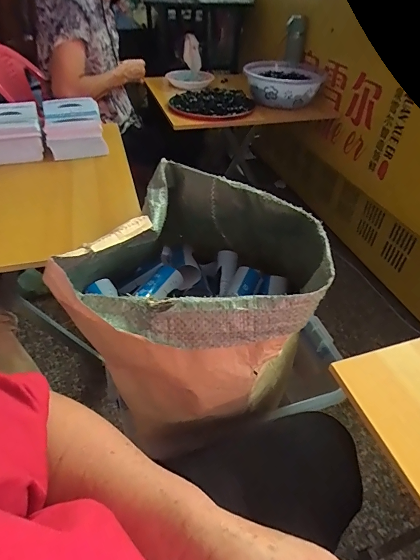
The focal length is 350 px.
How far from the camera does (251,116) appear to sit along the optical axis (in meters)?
1.290

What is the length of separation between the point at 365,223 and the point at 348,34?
0.660 metres

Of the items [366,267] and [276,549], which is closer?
[276,549]

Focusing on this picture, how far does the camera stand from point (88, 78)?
1094mm

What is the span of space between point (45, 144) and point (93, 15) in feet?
1.855

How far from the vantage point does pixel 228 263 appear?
640 millimetres

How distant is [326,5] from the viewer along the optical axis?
1292mm

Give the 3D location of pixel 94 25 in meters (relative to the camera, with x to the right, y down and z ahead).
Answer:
(-0.357, -0.791, 1.092)

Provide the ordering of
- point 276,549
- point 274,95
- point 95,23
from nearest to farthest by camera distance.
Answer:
1. point 276,549
2. point 95,23
3. point 274,95

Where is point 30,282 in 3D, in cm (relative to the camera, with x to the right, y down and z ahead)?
(-62.6, 0.7, 122.7)

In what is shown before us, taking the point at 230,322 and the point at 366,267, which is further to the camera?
the point at 366,267

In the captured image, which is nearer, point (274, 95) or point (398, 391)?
point (398, 391)

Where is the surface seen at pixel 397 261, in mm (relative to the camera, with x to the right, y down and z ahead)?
(674, -68, 1261)

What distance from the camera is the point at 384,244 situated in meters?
1.310

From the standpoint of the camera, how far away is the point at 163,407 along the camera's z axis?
0.529 m

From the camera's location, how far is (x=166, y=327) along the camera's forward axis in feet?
1.190

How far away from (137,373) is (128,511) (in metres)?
0.313

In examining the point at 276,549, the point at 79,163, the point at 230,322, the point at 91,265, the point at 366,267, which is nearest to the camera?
the point at 276,549

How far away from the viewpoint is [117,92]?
1.261 meters

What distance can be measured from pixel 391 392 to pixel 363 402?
32 millimetres

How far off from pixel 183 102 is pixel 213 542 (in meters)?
1.309

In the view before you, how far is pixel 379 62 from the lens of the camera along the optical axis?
109.5 cm

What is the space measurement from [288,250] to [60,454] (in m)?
0.368
